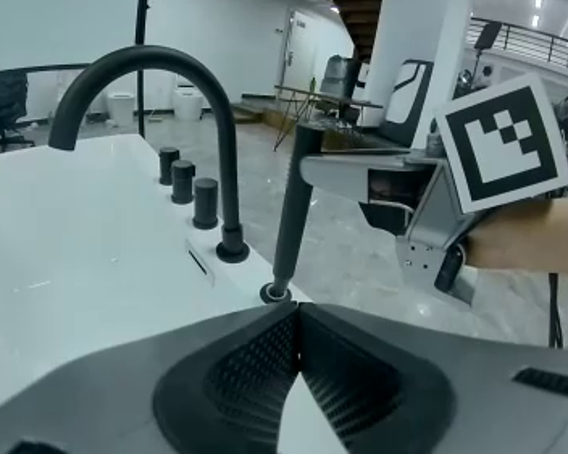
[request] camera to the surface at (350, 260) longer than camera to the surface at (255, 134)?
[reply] Nope.
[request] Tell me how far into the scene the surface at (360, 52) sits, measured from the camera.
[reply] 4.03 metres.
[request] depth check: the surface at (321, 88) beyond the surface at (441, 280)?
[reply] Yep.
